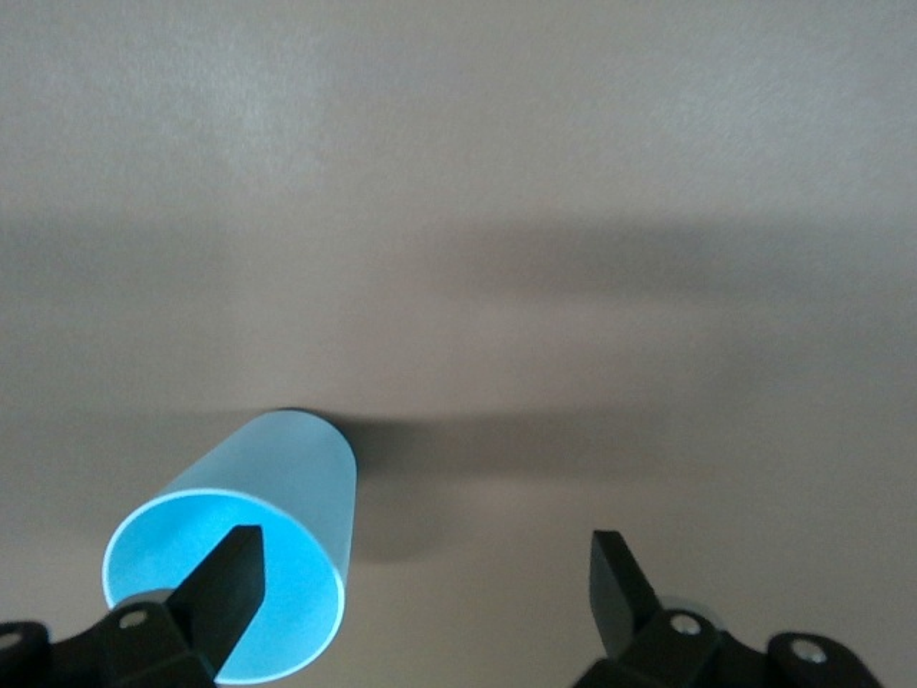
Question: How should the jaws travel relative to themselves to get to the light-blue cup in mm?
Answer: To touch the light-blue cup, the robot must shift its gripper 50 millimetres to the left, 18 millimetres up and 22 millimetres forward.

